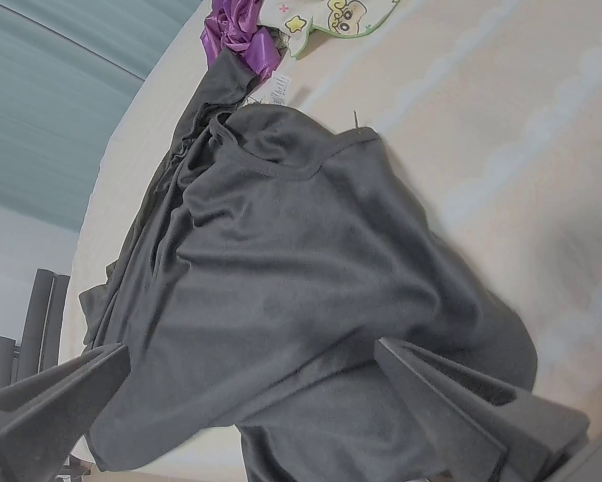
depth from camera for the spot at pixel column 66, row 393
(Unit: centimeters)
Seen from the camera, the spot at pixel column 66, row 393 lies at a depth of 4.8 centimeters.
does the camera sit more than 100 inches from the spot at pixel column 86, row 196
no
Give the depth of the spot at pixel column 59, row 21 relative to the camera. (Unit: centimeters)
From the viewpoint of this photo, the spot at pixel column 59, row 21 is 75.9 centimeters away.
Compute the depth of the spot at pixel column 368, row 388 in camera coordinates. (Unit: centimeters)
The camera is separated from the spot at pixel column 368, row 388 by 12.2 centimeters.
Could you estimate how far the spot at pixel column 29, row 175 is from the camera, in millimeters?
The spot at pixel column 29, row 175 appears at a camera distance of 1357 millimeters.
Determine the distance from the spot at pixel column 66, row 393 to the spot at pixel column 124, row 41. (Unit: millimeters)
Between the spot at pixel column 66, row 393 and the spot at pixel column 124, row 41, the distance is 1745 millimeters.
